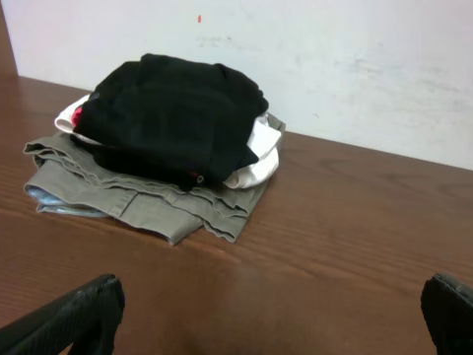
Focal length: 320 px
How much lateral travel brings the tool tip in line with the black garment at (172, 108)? I'd say 11.3 cm to the left.
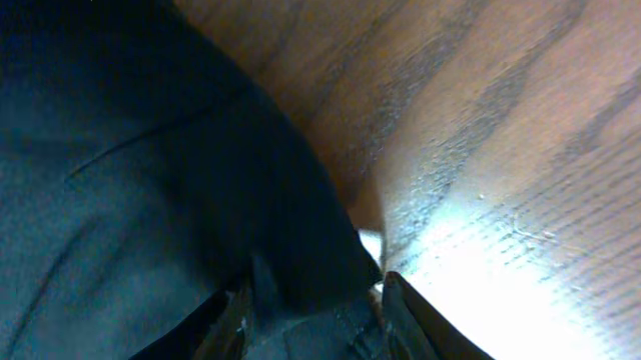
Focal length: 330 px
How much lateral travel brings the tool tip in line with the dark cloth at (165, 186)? I'd say 4.3 cm to the left.
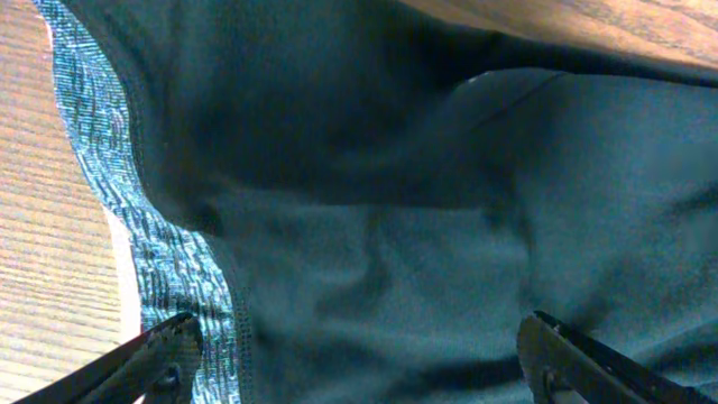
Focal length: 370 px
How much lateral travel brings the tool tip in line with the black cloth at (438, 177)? I'd say 3.1 cm to the right.
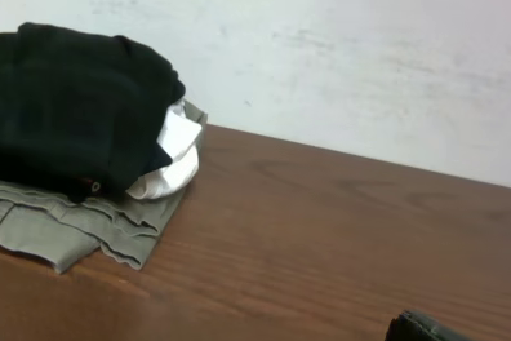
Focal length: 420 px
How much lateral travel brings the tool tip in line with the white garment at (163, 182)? I'd say 2.9 cm to the left.
